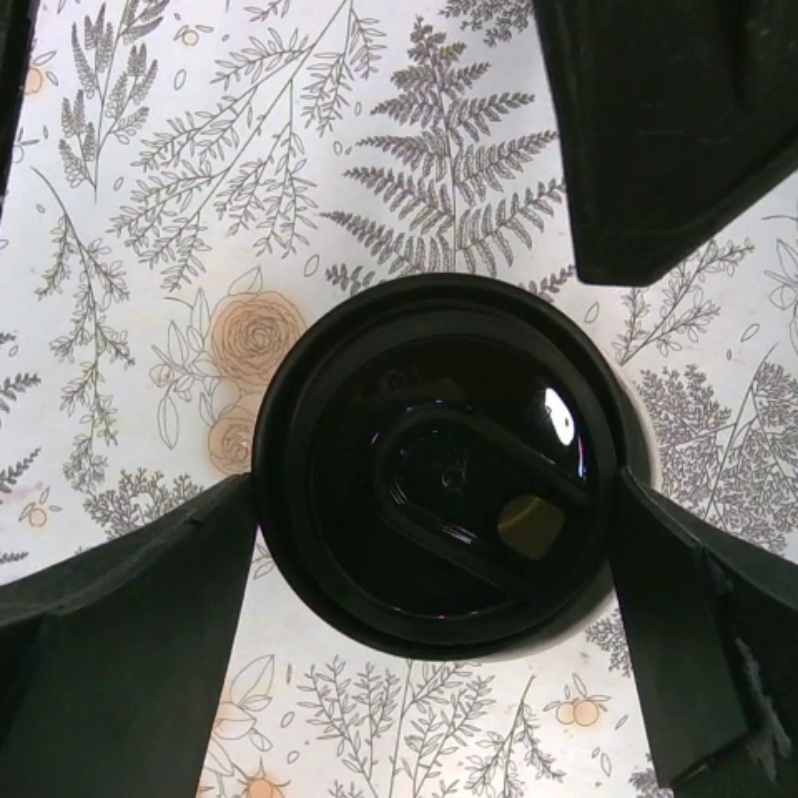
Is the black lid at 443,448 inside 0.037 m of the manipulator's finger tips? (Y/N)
Y.
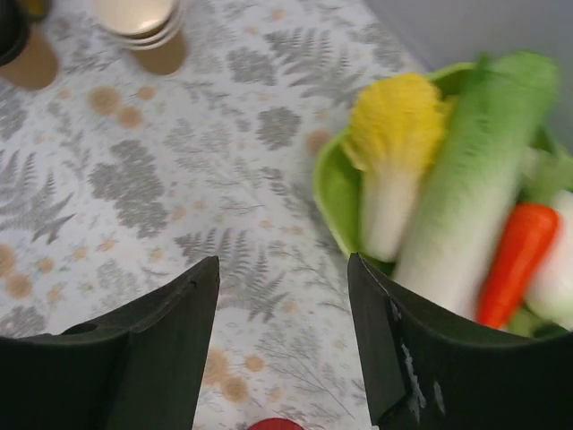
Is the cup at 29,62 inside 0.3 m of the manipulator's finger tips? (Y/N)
N.
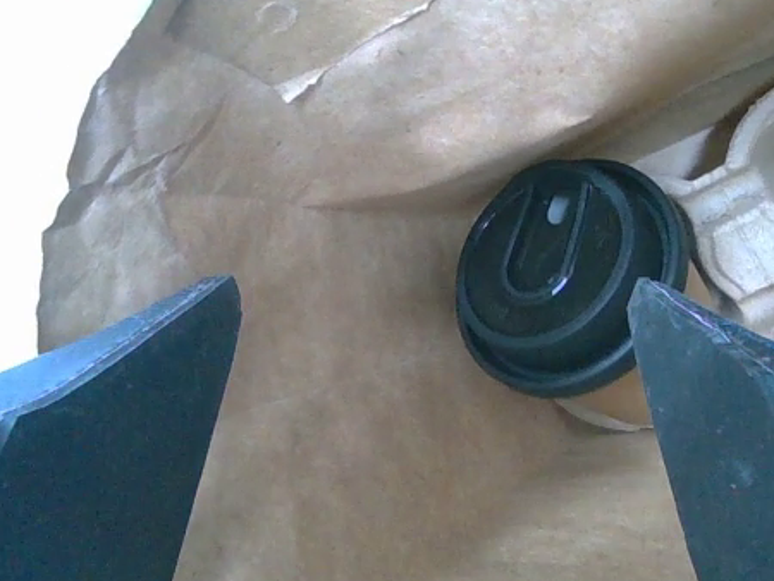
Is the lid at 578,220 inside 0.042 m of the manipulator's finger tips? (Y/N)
N.
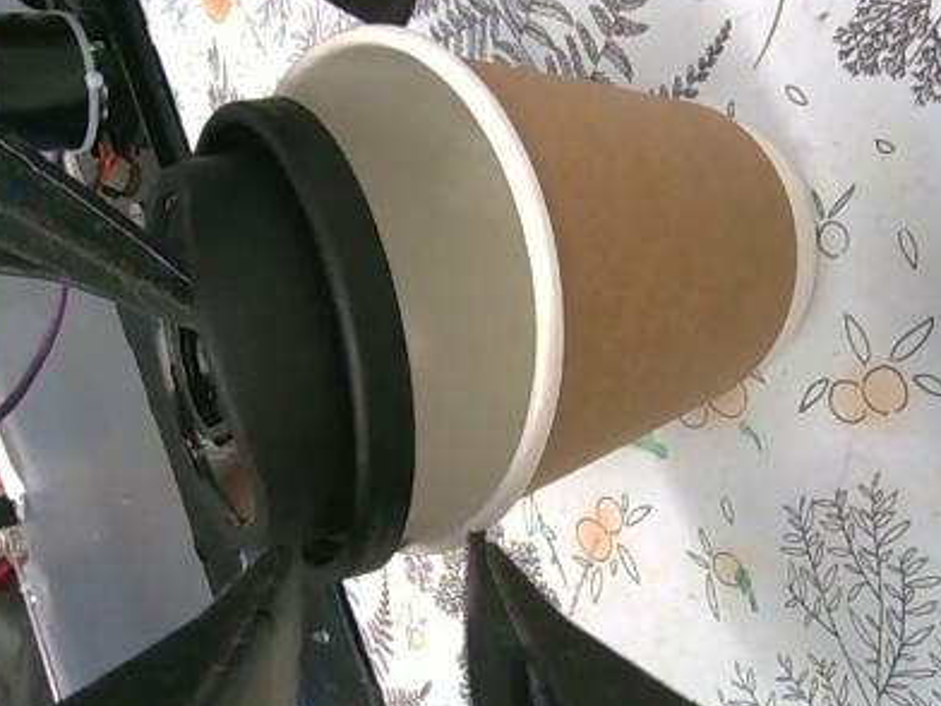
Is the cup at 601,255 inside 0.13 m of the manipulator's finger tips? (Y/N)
Y.
